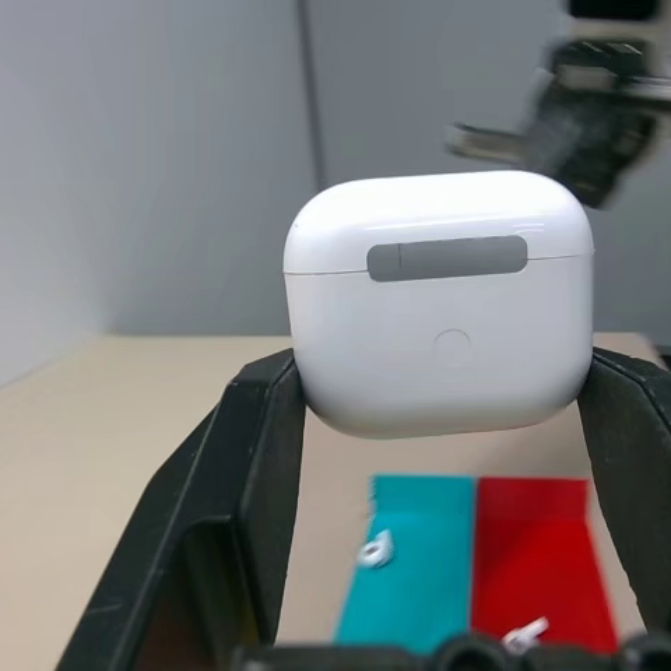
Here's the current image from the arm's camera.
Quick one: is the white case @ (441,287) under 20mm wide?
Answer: no
